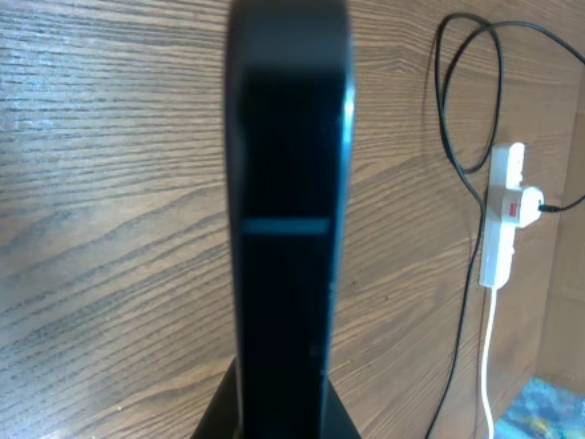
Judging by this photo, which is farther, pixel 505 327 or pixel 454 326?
pixel 505 327

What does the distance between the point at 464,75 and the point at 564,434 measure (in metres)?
0.917

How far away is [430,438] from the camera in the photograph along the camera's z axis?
60.3cm

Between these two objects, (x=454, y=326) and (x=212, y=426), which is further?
(x=454, y=326)

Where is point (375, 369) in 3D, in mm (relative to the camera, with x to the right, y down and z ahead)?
(89, 161, 461)

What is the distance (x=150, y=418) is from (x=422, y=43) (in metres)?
0.397

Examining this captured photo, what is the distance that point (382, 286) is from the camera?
442mm

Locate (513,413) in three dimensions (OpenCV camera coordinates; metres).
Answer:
(0.541, 0.473, 1.045)

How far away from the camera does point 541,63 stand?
0.666m

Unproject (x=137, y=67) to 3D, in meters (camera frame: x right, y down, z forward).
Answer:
(-0.082, -0.081, 0.229)

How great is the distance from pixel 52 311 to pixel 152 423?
0.345 ft

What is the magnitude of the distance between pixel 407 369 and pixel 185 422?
311 mm

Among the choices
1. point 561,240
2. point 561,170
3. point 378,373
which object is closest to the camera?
point 378,373

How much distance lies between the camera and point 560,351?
94.5 cm

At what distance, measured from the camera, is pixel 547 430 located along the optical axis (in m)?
0.999

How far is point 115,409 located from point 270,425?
9.07 inches

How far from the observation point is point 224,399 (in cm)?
7.4

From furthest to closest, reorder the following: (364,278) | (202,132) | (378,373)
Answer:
(378,373), (364,278), (202,132)

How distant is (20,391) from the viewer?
213mm

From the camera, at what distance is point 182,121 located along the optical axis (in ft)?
0.831

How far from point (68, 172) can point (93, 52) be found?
0.198 ft

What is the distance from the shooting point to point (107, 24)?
215mm
